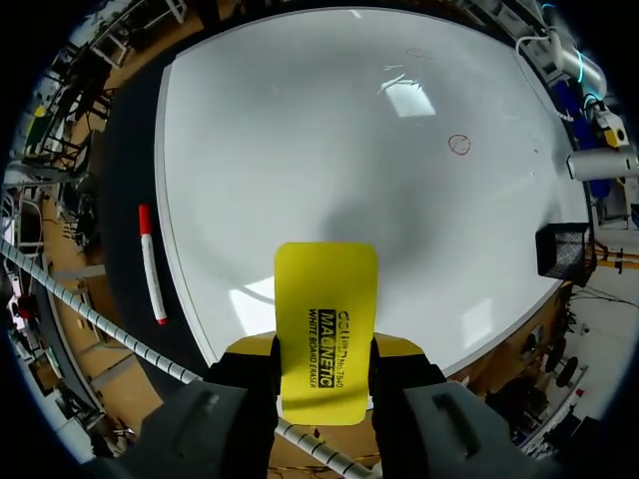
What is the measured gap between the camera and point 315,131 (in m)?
0.187

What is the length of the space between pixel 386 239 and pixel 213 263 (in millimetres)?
169

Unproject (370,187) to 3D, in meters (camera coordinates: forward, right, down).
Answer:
(0.189, 0.043, -0.053)

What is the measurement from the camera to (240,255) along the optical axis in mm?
187

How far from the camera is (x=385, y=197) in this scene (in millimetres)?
189

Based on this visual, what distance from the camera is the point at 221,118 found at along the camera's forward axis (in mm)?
184

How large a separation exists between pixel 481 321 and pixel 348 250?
232mm

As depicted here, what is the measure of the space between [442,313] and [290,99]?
0.932 feet

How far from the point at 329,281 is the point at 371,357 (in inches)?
1.61

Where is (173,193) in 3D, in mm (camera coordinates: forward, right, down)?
(184, -168, -57)

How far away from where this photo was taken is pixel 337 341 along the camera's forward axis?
3.41 inches

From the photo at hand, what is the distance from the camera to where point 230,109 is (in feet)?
0.604

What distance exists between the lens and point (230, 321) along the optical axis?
0.188 m

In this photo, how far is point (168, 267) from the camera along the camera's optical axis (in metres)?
0.189
